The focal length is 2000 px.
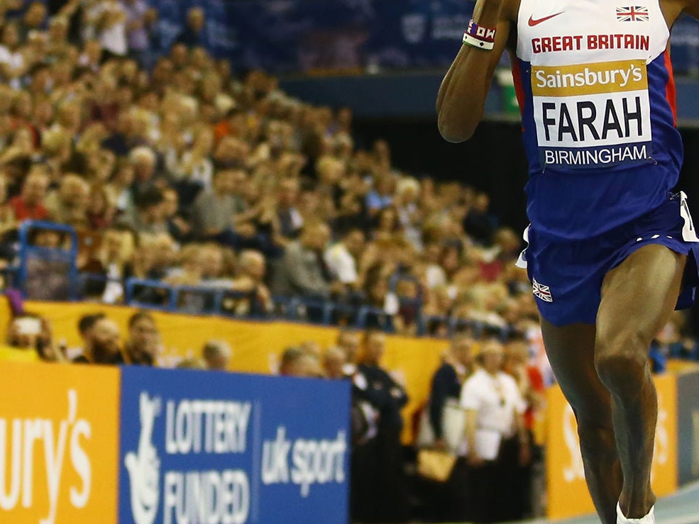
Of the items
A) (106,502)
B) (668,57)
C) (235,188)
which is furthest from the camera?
(235,188)

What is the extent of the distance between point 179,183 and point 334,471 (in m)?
3.78

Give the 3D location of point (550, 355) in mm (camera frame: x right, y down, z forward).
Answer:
(615, 287, 6199)

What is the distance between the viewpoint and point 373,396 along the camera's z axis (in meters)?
18.4

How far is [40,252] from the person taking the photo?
14.9 meters

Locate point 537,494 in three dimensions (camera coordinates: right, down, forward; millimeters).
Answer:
(1858, 2308, 20035)

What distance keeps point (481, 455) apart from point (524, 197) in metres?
14.0

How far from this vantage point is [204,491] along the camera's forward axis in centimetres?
1528

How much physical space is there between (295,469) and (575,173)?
1094 cm

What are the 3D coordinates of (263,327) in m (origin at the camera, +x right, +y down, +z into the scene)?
(-0.76, 0.58, 17.78)

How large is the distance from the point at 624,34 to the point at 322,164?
18.6 m

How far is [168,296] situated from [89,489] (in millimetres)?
3705

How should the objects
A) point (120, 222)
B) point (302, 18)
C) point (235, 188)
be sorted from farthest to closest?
point (302, 18), point (235, 188), point (120, 222)

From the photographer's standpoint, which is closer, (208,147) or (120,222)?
(120,222)

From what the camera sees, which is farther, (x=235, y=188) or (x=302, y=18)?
(x=302, y=18)

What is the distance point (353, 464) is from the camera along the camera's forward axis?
1814cm

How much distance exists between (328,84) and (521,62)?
25891 millimetres

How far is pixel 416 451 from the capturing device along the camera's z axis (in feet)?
62.5

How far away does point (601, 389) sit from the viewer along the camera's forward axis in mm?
6208

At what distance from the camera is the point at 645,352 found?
5690 mm

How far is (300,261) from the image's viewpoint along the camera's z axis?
19.6m

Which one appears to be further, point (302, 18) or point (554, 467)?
point (302, 18)

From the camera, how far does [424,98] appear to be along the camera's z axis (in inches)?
1248
